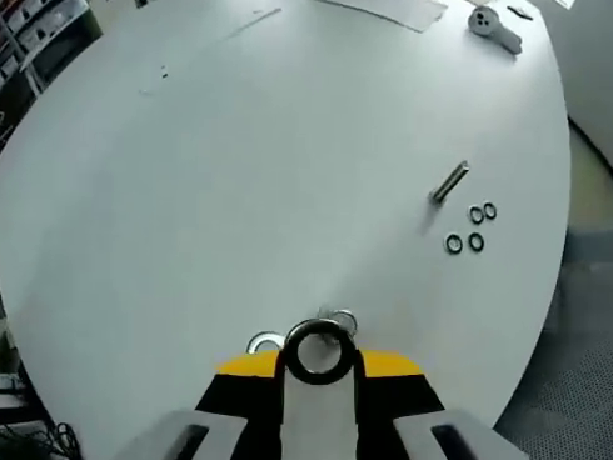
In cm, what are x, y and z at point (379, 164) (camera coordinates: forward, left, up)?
(24.4, -7.1, 6.4)

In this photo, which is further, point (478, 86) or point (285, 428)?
point (478, 86)

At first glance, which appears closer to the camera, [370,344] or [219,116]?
[370,344]

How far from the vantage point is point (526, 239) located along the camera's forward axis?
0.694ft

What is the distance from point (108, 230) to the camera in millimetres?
234

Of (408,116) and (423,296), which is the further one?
(408,116)

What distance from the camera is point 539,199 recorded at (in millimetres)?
226

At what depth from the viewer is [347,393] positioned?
0.585 feet

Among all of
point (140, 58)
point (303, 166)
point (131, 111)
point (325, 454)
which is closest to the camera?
point (325, 454)

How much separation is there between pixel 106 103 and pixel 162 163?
0.24 metres

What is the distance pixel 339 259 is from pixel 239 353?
0.11 meters

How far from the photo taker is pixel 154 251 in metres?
0.22

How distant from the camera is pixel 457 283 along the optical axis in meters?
0.20

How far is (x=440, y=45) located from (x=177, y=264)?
0.50 meters

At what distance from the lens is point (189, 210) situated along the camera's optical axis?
0.24m

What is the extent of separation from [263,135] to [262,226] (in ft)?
0.33

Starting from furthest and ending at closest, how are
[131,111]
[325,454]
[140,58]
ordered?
[140,58] > [131,111] > [325,454]

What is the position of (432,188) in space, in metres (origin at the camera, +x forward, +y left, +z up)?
(0.234, -0.121, 0.041)

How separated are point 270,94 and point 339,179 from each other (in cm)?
14.3

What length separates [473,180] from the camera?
0.24 meters

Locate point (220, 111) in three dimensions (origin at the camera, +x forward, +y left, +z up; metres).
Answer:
(0.278, 0.101, 0.139)

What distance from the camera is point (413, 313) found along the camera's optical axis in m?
0.20

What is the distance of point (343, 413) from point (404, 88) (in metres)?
0.36
